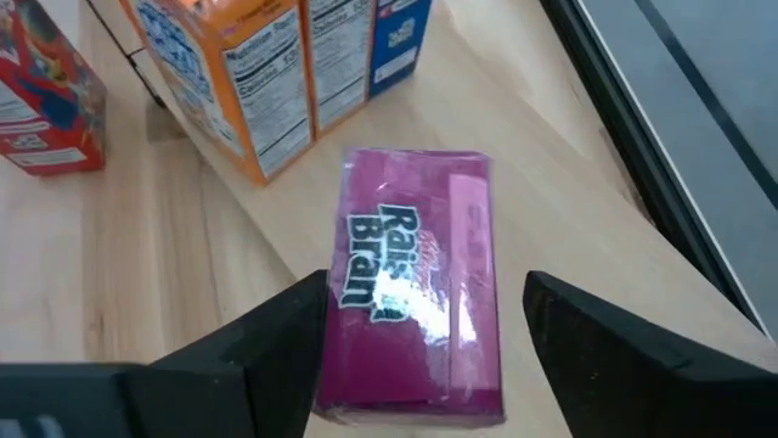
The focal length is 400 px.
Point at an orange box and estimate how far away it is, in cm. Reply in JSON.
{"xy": [225, 44], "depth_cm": 13.6}
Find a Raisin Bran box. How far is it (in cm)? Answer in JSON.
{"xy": [411, 341], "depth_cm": 9.0}
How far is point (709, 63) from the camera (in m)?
1.463
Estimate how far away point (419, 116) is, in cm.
26.7
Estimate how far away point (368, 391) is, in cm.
8.6
